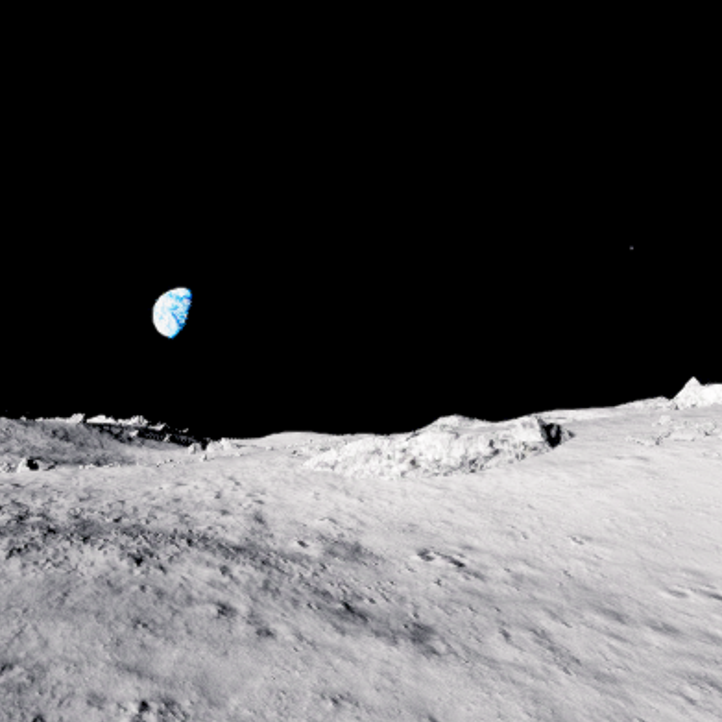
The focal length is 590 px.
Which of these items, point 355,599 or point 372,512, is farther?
point 372,512

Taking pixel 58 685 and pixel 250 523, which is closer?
pixel 58 685

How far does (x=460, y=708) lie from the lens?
10.7 metres

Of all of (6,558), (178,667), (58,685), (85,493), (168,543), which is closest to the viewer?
(58,685)

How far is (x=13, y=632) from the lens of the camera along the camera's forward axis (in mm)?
11887

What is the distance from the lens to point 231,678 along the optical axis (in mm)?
10991

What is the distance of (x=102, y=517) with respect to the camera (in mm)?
24053

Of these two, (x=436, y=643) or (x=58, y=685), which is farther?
(x=436, y=643)

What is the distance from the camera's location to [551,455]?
3287 cm

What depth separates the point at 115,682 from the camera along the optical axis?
410 inches

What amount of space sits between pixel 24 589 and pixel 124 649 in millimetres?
4493

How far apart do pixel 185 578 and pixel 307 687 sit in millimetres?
6869

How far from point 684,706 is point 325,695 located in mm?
7235

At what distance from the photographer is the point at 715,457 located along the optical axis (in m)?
28.6

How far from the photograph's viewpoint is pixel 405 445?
32212 mm

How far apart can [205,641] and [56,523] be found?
13108 millimetres

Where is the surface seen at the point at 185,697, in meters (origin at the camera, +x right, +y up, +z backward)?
(-3.22, -6.19, -10.18)

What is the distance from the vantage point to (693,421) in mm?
33395

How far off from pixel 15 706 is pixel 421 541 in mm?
14697

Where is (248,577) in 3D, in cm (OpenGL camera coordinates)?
(-337, -652, -1698)

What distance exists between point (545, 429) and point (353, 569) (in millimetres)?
19858

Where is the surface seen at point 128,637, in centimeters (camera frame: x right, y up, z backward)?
(-506, -606, -1219)

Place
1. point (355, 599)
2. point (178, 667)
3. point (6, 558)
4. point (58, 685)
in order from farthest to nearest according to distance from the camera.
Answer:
point (6, 558), point (355, 599), point (178, 667), point (58, 685)
